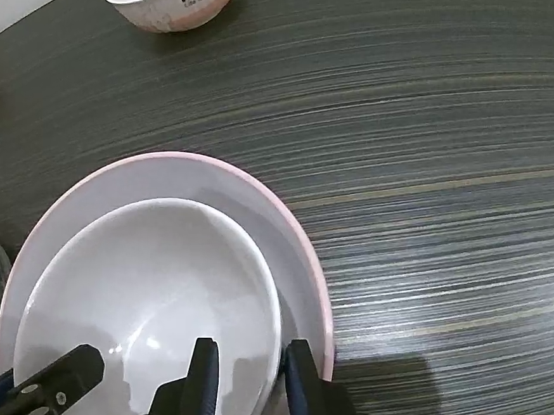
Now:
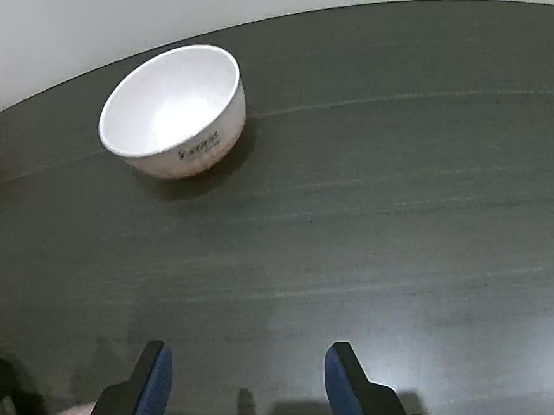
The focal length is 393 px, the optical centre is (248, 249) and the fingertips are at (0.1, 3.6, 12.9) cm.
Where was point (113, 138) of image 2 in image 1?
out of view
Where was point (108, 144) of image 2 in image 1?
[111, 1]
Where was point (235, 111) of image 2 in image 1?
out of view
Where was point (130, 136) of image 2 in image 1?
out of view
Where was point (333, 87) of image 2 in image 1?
out of view
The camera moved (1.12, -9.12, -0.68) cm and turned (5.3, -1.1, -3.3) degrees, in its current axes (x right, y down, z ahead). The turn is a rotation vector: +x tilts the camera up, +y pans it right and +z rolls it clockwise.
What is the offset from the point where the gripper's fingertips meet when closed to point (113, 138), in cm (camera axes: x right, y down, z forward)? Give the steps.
In image 1: out of view, so can't triangulate
Depth ≈ 27.3 cm
Right of the camera ≈ -10.1 cm
Down from the camera ≈ -8.3 cm
From the fingertips = (right, down, depth) - fingertips = (-10.1, -8.3, 27.3) - (0.1, 3.6, 12.9) = (-10.2, -11.9, 14.4) cm
If I closed now, would that point be between the fingertips? no
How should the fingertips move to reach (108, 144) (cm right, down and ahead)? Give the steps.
In image 1: (111, 1)
Lens distortion: too large to triangulate
Depth ≈ 25.6 cm
Right of the camera ≈ -9.9 cm
Down from the camera ≈ -7.4 cm
From the fingertips = (right, down, depth) - fingertips = (-9.9, -7.4, 25.6) - (0.1, 3.6, 12.9) = (-10.0, -11.0, 12.7) cm
If I closed now, would that point be between the fingertips? no
